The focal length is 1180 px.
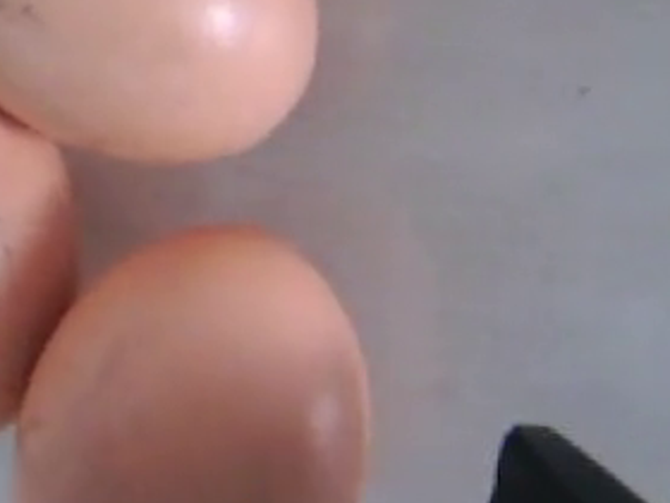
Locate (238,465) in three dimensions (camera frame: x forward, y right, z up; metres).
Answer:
(0.129, -0.011, -0.023)

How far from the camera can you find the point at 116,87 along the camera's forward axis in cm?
12.9

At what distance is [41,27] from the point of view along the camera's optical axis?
4.93 inches

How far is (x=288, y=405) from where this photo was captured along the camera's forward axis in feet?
0.427

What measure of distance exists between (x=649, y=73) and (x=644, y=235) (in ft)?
0.067

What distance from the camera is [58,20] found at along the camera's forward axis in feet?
0.409

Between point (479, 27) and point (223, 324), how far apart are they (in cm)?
5.5

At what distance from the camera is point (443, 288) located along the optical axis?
164 mm

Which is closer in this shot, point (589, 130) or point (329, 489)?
point (329, 489)

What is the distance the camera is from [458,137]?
6.29 inches

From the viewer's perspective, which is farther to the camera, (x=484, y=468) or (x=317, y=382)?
(x=484, y=468)

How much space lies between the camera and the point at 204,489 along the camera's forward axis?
12.9cm

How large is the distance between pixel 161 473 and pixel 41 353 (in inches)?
1.14

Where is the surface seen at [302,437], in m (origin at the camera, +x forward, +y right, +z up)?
(0.131, -0.004, -0.020)

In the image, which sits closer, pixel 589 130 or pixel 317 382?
pixel 317 382

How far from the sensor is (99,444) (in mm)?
132

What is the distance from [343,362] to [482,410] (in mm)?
36

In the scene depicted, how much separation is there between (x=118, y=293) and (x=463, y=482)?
0.059 m

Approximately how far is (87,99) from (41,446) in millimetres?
41

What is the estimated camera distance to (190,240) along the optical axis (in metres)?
0.141

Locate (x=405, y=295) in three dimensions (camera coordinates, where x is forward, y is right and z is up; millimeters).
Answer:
(166, 10, -6)
